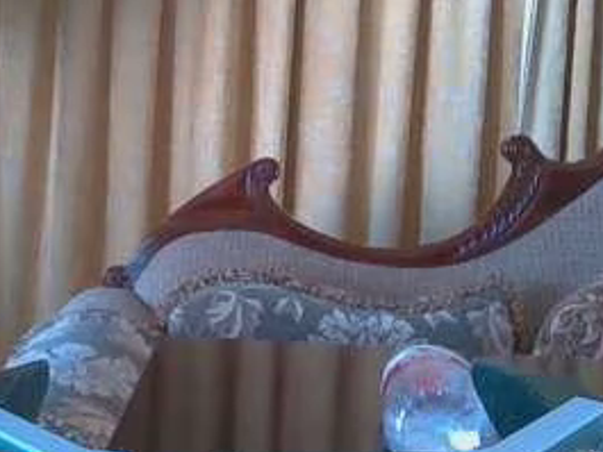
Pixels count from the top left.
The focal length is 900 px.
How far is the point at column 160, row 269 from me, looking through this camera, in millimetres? 1931
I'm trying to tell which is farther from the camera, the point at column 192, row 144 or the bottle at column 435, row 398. point at column 192, row 144
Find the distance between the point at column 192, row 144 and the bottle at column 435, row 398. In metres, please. 2.028
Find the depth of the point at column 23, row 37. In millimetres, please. 2427
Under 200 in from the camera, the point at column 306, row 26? yep
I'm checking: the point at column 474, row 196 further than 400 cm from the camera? nope
